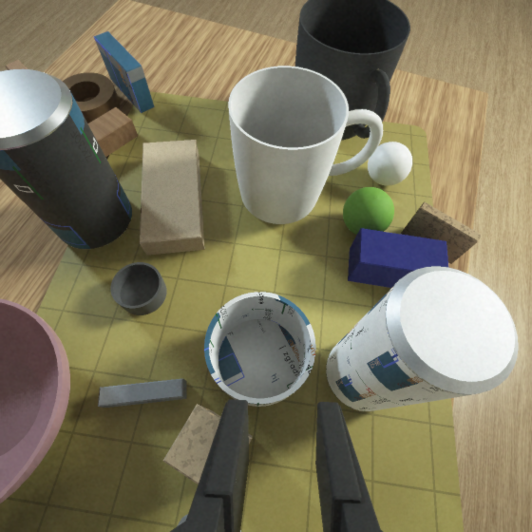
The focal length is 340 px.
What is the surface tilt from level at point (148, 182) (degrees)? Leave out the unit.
0
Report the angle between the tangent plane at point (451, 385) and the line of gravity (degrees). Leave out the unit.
45
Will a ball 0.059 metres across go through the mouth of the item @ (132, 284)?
Nope.
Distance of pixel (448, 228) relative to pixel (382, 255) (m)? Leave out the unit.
0.062
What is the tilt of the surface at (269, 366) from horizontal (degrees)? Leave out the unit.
0
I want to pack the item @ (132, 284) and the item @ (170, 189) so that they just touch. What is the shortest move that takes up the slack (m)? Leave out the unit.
0.016
